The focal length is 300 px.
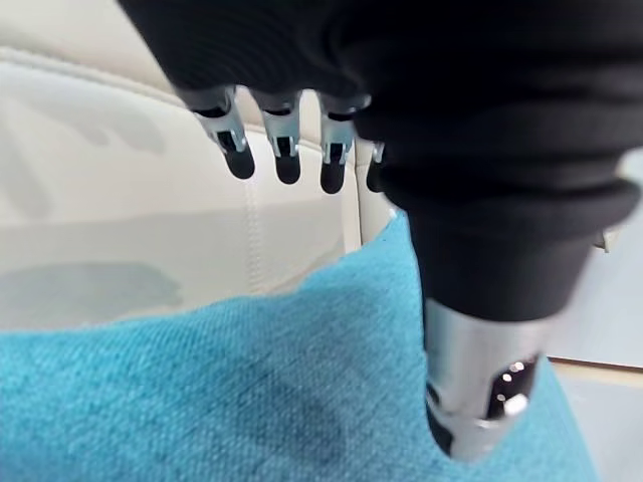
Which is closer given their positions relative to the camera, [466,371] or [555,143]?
[555,143]

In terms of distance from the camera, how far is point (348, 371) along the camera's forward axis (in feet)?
0.490

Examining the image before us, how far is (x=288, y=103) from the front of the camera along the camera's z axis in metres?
0.140

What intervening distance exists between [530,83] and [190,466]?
119 millimetres

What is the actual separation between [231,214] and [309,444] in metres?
0.168

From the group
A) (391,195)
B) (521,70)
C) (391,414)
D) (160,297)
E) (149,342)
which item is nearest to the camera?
(521,70)

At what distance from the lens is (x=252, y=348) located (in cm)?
13.8

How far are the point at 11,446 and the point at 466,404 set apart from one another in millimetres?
114

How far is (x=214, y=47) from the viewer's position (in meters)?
0.064

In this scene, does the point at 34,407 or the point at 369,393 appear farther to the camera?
the point at 369,393

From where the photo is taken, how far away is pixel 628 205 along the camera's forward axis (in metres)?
0.047

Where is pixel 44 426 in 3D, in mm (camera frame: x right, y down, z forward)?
(-75, 46, 79)

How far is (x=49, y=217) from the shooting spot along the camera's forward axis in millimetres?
142

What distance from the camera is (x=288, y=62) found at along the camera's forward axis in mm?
62

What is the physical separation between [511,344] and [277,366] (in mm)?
102

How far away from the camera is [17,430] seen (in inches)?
3.00

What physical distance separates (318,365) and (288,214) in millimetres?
167

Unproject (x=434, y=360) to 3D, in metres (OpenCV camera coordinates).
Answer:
(0.026, 0.028, 0.076)

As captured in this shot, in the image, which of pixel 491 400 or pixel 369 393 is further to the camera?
pixel 369 393

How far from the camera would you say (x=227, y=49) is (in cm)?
6.4

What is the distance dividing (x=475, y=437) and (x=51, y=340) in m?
0.131

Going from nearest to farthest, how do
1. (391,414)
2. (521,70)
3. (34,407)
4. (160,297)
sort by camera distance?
(521,70) → (34,407) → (391,414) → (160,297)

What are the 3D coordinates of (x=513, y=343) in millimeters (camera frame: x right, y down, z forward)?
(38, 19, 62)
